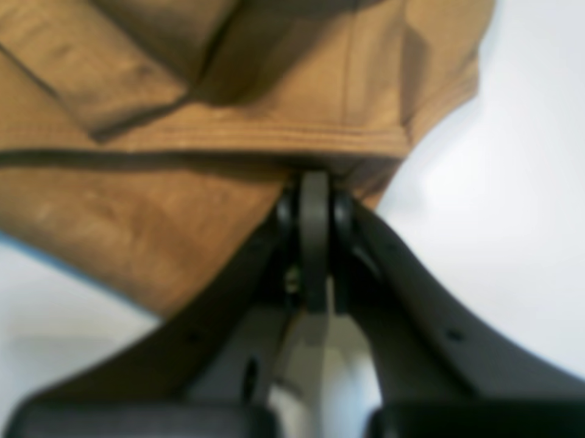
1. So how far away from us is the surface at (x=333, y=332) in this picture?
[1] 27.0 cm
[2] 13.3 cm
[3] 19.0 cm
[2]
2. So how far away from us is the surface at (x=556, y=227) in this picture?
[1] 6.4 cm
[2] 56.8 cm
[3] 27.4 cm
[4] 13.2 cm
[4]
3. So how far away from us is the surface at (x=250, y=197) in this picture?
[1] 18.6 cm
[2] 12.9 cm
[2]
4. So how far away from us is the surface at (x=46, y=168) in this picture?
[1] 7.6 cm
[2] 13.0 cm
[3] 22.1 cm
[2]
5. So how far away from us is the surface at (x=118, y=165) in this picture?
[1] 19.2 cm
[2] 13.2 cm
[2]
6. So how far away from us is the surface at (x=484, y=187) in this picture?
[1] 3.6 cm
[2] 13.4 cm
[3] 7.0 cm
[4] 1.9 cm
[2]
